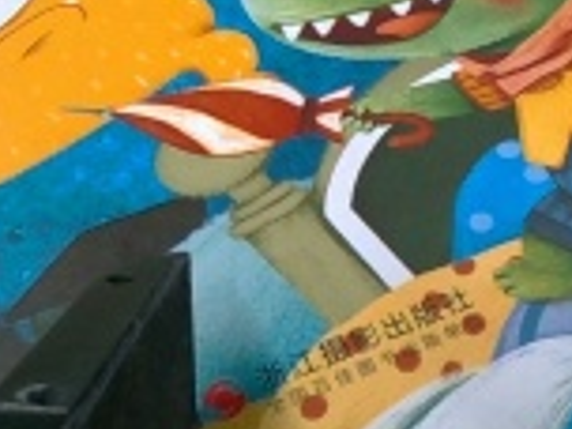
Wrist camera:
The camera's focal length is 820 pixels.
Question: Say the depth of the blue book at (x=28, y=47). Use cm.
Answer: about 21.0cm

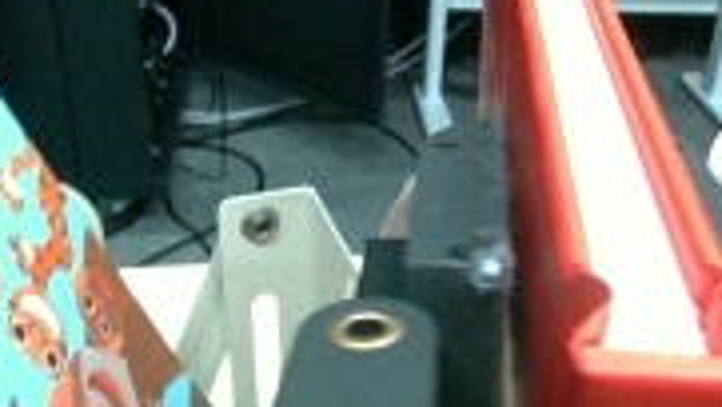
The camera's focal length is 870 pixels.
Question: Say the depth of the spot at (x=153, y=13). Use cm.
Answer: about 174.6cm

